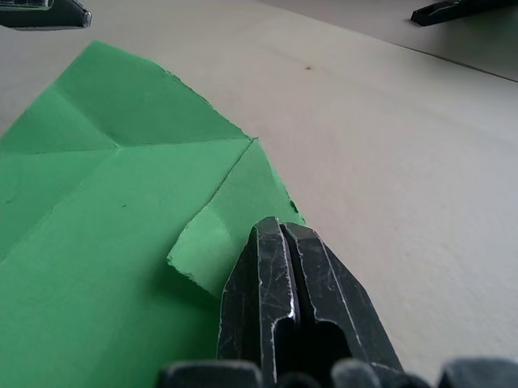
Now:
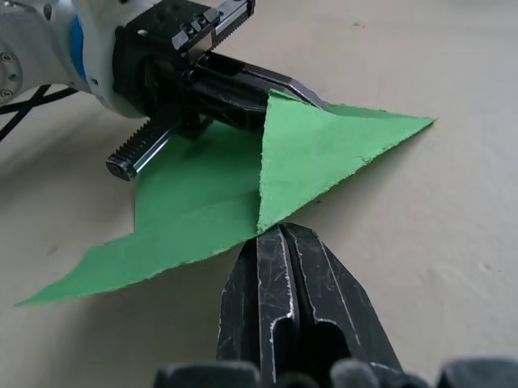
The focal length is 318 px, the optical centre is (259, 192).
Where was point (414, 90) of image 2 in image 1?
[363, 158]
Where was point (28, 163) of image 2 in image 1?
out of view
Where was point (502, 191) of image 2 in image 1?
[454, 307]
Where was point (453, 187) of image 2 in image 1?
[406, 293]
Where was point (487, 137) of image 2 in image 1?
[437, 233]
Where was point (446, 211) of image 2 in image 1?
[398, 324]
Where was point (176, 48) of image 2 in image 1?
moved
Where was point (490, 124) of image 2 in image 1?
[439, 218]
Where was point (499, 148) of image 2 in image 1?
[449, 249]
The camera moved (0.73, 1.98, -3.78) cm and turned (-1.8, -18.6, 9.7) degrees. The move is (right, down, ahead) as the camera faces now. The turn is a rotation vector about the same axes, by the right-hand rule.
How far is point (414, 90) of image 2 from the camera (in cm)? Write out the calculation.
Match in image 1: (363, 158)
Lens distortion: small
Corrected for the turn = (363, 158) rotated by (1.8, 18.6, -9.7) degrees = (486, 111)
Disparity in x = 486 - 414 = 72 px
Pixels from centre = 486 - 259 = 227 px
Depth = (focal length × move right - pixels from centre × move ahead) / disparity = (318 × 0.73 - 227 × (-3.78)) / 72 = (232.14 - (-858.06)) / 72 = 1090.2 / 72 = 15.1 cm
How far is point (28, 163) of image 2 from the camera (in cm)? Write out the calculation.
Match in image 1: out of view, so can't triangulate
Depth ≈ 24.7 cm
